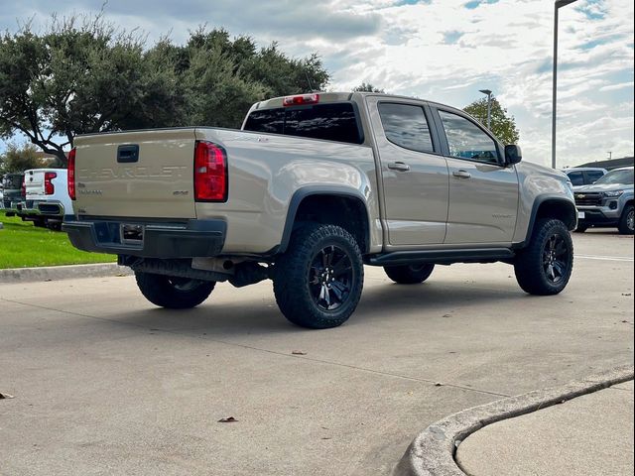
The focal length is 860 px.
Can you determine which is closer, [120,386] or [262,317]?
[120,386]

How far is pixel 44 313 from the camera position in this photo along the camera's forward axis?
827 centimetres

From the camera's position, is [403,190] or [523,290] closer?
[403,190]

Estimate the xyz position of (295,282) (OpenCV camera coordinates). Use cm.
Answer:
(-18, 36, 704)

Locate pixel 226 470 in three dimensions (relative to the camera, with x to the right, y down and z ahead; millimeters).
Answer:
(-404, 1035, 3812)

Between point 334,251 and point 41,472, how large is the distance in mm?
4026

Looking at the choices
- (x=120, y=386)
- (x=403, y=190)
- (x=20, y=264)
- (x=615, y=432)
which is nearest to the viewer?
(x=615, y=432)

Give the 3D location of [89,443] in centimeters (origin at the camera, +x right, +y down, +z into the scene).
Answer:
(-111, 100, 416)

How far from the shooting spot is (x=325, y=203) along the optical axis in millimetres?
7695

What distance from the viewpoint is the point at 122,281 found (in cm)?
1136

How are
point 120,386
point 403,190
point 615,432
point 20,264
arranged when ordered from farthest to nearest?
point 20,264
point 403,190
point 120,386
point 615,432

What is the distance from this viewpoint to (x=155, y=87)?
111 ft

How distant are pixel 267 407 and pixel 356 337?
231cm

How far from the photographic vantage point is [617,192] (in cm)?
2177

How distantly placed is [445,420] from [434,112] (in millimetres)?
5006

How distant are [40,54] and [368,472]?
32.3m

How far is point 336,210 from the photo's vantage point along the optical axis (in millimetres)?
7809

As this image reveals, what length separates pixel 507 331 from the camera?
7297 millimetres

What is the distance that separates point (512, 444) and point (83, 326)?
4.67m

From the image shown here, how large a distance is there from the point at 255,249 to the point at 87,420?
2571 millimetres

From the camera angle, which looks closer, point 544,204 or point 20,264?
point 544,204

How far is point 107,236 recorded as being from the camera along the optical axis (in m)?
7.25

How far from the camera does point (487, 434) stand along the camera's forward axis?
13.3ft
